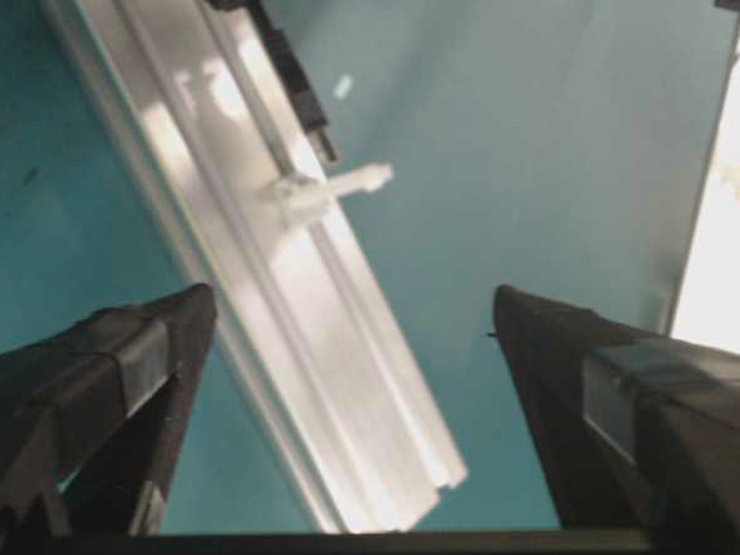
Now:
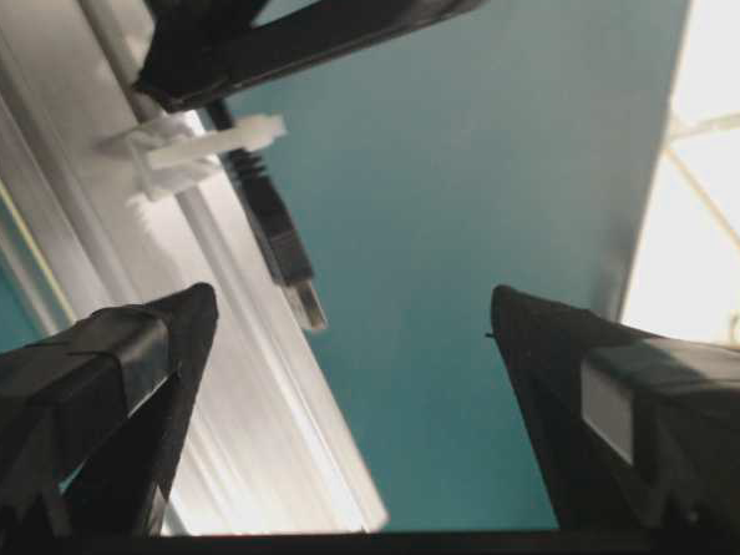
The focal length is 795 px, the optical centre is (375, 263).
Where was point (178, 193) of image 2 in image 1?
[307, 225]
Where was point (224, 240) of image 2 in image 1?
[341, 261]
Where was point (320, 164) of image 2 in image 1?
[409, 205]
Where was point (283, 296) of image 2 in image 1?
[384, 304]
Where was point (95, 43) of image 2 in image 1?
[250, 120]
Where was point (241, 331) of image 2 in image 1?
[354, 329]
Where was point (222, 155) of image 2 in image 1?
[340, 196]
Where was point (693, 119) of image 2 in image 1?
[734, 162]
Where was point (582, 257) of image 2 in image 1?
[631, 282]
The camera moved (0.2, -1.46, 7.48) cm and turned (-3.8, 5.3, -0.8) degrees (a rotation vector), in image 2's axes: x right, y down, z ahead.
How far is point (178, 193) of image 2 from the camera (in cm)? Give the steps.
In image 1: (307, 225)
Lens distortion: small
With the camera's turn undone = (307, 225) rotated by (3.8, -5.3, 0.8) degrees = (232, 170)
Shift in x = 232 - 178 = 54 px
Pixels from centre = 232 - 375 = -143 px
Depth = (focal length * move right - pixels from centre * move ahead) / shift = (795 * 0.2 - (-143) * 7.48) / 54 = (159 - (-1069.64)) / 54 = 1228.64 / 54 = 22.8 cm
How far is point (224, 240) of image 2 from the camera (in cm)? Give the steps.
In image 1: (341, 261)
Lens distortion: small
With the camera's turn undone = (341, 261) rotated by (3.8, -5.3, 0.8) degrees = (267, 207)
Shift in x = 267 - 224 = 43 px
Pixels from centre = 267 - 375 = -108 px
Depth = (focal length * move right - pixels from centre * move ahead) / shift = (795 * 0.2 - (-108) * 7.48) / 43 = (159 - (-807.84)) / 43 = 966.84 / 43 = 22.5 cm
